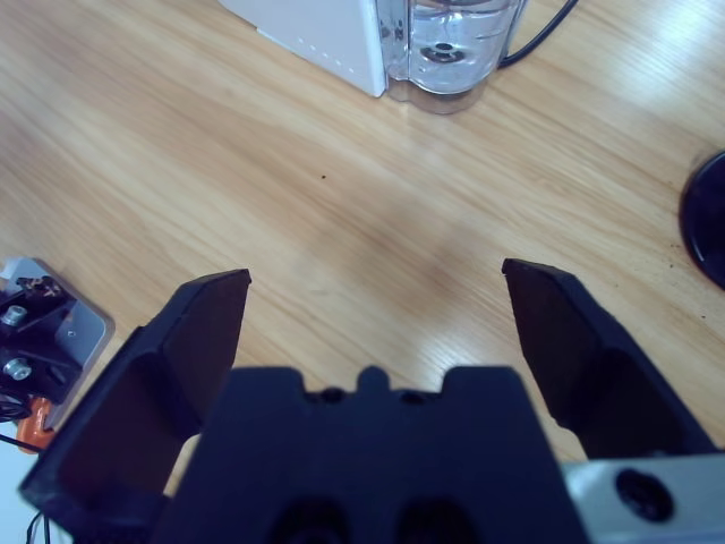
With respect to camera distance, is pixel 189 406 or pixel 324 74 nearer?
pixel 189 406

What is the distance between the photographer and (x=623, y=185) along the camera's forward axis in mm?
242

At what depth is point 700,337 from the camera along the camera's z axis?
22.9 cm

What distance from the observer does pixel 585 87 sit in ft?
0.82

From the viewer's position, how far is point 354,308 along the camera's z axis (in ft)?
0.84

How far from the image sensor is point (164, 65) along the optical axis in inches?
11.47

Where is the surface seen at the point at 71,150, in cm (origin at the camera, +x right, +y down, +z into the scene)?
(-27.0, -12.4, 29.6)

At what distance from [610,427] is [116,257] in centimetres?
34.6

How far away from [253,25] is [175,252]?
0.20 m

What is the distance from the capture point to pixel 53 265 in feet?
0.95

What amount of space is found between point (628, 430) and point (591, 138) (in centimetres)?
25.1

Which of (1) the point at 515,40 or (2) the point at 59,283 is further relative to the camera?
(2) the point at 59,283

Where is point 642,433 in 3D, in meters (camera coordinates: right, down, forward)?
(0.054, 0.029, 0.066)

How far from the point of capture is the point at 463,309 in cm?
24.8

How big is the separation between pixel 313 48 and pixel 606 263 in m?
0.27

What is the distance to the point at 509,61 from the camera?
0.831 ft

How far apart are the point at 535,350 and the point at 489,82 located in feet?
0.79

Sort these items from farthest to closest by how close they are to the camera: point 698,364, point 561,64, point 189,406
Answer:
1. point 561,64
2. point 698,364
3. point 189,406

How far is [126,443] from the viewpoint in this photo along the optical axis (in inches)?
2.56

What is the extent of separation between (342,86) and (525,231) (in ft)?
0.60

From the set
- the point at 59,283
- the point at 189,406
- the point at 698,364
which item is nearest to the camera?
the point at 189,406

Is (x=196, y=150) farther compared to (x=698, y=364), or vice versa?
(x=196, y=150)

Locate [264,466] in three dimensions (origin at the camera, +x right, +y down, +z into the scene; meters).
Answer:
(-0.014, 0.023, 0.044)
